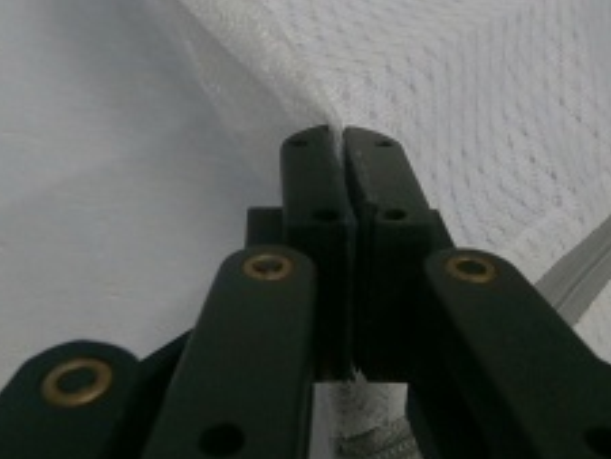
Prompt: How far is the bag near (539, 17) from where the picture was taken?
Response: The bag near (539, 17) sits about 19.2 centimeters away.

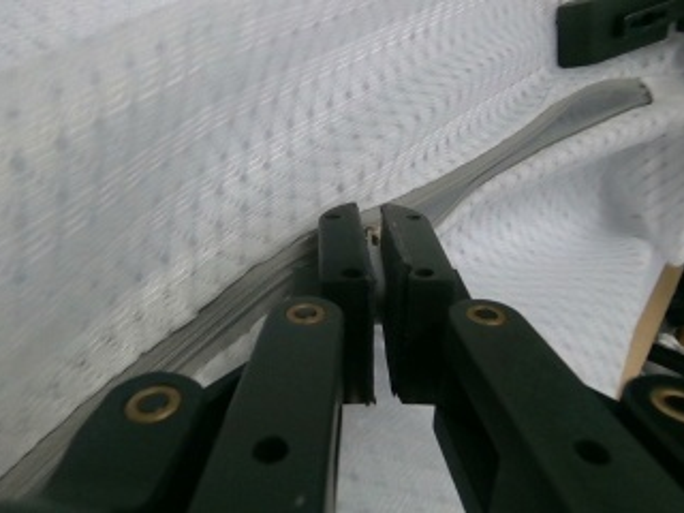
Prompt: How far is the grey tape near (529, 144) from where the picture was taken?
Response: The grey tape near (529, 144) sits about 17.4 centimeters away.

